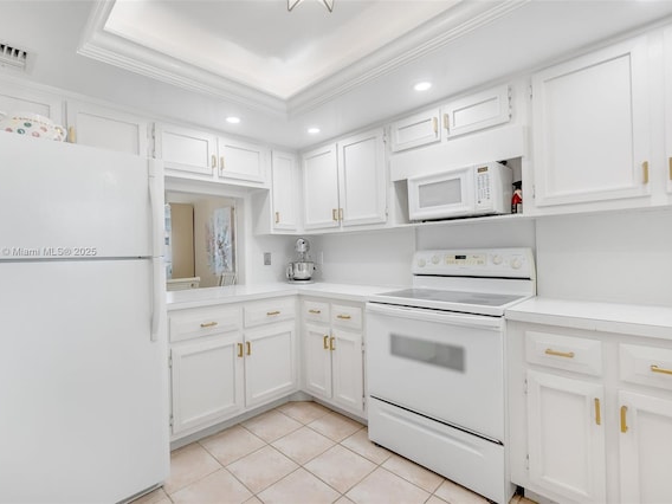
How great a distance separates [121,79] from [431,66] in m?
1.67

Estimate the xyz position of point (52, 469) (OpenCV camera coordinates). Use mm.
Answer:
(-1162, 889, 1337)

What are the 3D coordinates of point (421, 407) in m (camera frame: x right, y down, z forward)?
(0.47, 0.85, 1.87)

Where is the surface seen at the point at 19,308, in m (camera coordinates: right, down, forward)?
(-1.24, 0.22, 1.27)

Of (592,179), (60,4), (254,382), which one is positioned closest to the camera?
(60,4)

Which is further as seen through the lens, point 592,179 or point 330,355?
point 330,355

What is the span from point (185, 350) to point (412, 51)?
6.92 feet

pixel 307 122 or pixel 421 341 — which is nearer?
pixel 421 341

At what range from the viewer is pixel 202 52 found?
198 centimetres

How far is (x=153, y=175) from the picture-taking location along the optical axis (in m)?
1.64

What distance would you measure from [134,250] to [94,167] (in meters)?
0.40

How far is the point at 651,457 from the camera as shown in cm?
132

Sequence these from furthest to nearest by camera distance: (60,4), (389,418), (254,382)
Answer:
(254,382), (389,418), (60,4)

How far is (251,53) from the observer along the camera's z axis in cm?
206

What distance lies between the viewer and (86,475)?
1424 mm

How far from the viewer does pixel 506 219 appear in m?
1.99

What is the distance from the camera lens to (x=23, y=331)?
50.2 inches

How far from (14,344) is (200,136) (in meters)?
1.73

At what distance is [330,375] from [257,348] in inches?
22.4

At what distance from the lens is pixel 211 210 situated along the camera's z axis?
2979 mm

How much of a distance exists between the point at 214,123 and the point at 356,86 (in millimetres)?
1107

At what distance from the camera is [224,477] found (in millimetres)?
1803
